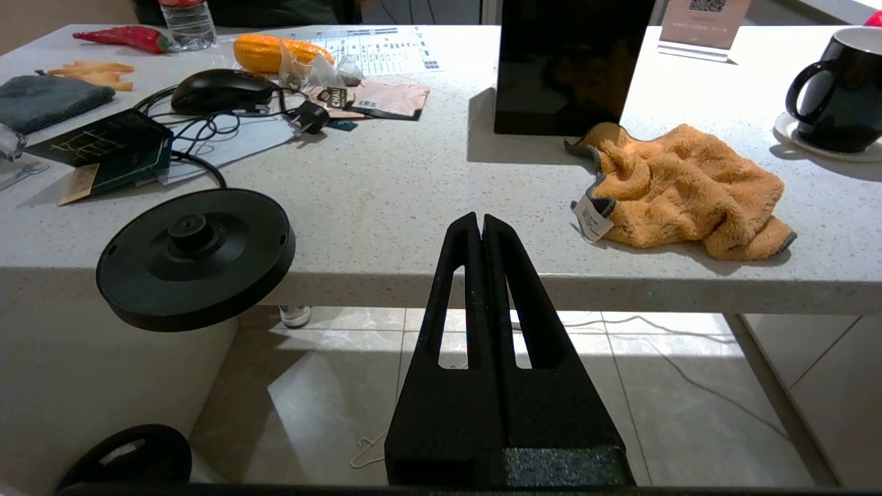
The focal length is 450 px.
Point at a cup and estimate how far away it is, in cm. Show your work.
Pixel: (837, 97)
Opposite edges: (833, 34), (833, 151)
Size in the image = 151 − 34 = 117 px
Real size ≈ 11.1 cm
Depth = focal length × real size / size in the image = 450 × 11.1 / 117 = 42.7 cm
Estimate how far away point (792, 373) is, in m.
1.086
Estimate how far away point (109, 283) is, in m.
0.327
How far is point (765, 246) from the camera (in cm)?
33.5
